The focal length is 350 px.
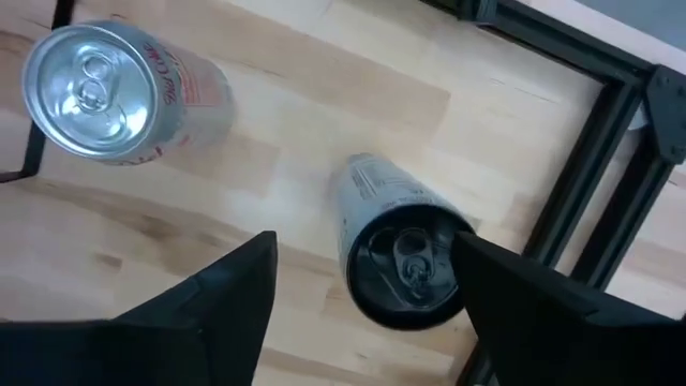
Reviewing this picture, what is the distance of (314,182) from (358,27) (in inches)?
4.88

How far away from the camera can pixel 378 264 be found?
0.138 m

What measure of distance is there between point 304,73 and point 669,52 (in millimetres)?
293

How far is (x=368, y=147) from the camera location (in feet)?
0.921

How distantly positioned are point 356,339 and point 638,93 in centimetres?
30.6

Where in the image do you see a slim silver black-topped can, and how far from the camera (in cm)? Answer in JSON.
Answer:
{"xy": [402, 263], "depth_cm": 13.8}

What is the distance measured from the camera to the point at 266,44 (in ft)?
0.855

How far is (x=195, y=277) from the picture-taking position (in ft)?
0.245

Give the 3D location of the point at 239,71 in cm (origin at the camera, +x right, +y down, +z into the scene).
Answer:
(-7.7, -9.0, 26.4)

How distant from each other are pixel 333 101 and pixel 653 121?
0.819 ft

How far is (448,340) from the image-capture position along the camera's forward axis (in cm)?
32.2

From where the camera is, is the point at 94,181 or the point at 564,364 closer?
the point at 564,364

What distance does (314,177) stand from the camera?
0.284 m

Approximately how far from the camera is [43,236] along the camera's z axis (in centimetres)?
28.2

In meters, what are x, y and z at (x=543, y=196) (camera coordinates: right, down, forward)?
(0.174, 0.006, 0.296)

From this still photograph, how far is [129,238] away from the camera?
286 millimetres

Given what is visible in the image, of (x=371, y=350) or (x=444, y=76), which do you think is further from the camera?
(x=371, y=350)

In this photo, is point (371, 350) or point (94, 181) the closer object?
point (94, 181)
